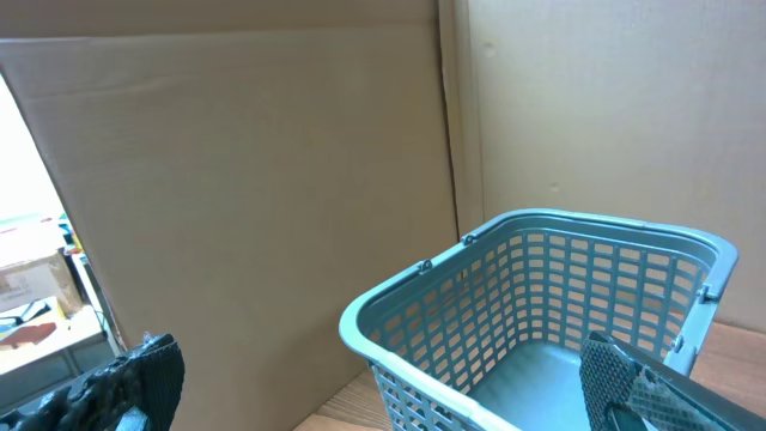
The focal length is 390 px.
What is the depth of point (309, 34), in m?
0.595
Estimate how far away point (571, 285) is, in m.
0.637
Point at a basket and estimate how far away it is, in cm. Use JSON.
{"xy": [469, 328], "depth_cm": 62.3}
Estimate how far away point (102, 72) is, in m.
0.414
